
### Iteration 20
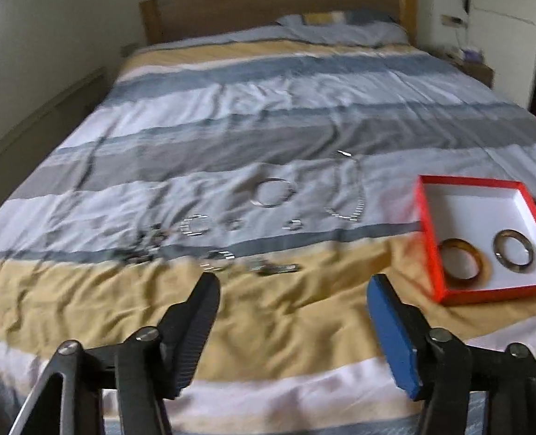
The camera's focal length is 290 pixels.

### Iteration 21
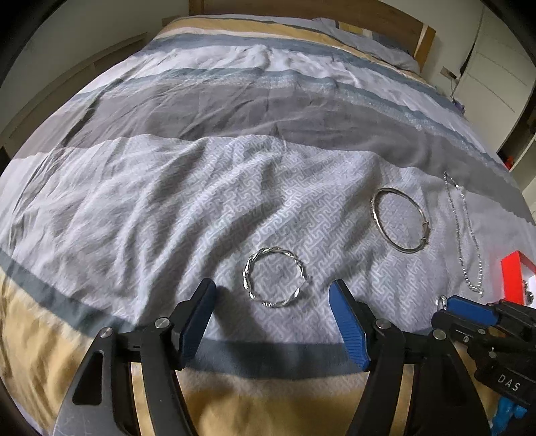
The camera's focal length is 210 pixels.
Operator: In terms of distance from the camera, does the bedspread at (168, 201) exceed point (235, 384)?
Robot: Yes.
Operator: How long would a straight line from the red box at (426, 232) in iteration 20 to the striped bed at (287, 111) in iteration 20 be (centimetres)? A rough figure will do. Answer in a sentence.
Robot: The red box at (426, 232) in iteration 20 and the striped bed at (287, 111) in iteration 20 sit about 49 centimetres from each other.
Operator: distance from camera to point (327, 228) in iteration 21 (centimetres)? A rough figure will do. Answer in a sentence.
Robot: Point (327, 228) in iteration 21 appears at a camera distance of 15 centimetres.
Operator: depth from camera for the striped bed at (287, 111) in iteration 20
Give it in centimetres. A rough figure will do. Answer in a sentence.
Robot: The camera depth at the striped bed at (287, 111) in iteration 20 is 70 centimetres.
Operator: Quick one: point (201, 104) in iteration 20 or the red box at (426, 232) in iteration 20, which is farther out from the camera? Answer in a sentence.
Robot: Of the red box at (426, 232) in iteration 20 and point (201, 104) in iteration 20, the camera is farther from point (201, 104) in iteration 20.
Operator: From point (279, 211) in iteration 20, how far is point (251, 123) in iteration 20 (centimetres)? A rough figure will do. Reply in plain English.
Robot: Straight-line distance, point (279, 211) in iteration 20 to point (251, 123) in iteration 20: 33 centimetres.
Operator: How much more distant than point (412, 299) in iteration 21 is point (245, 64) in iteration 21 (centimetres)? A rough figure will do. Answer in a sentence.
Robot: Along the optical axis, point (245, 64) in iteration 21 lies beyond point (412, 299) in iteration 21 by 21 centimetres.
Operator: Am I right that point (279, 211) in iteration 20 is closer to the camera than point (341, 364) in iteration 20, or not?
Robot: No.
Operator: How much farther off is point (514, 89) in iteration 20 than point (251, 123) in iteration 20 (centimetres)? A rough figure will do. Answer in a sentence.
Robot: Along the optical axis, point (514, 89) in iteration 20 lies beyond point (251, 123) in iteration 20 by 46 centimetres.
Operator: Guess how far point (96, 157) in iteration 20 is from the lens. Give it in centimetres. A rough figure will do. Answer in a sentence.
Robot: The depth of point (96, 157) in iteration 20 is 67 centimetres.
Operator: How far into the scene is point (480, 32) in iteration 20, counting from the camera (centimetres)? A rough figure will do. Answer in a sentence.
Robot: In camera coordinates, point (480, 32) in iteration 20 has a depth of 128 centimetres.
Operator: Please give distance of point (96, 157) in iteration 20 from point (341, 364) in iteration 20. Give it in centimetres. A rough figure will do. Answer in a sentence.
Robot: Measured point to point, point (96, 157) in iteration 20 and point (341, 364) in iteration 20 are 74 centimetres apart.
